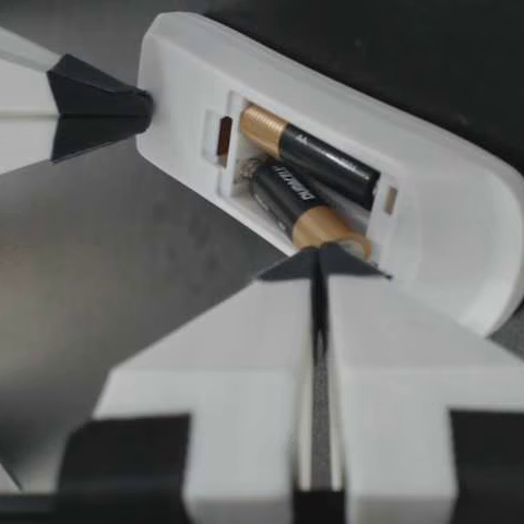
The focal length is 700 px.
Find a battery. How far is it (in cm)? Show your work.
Location: (282, 191)
Edge pixels: (285, 233), (319, 197)
Size in the image = √((319 - 285)² + (233 - 197)²) = 50 px
Physical size ≈ 1.4 cm
Depth = focal length × physical size / size in the image = 700 × 1.4 / 50 = 19.6 cm
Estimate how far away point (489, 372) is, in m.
0.07
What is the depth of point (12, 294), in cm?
42.1
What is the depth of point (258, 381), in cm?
6.7
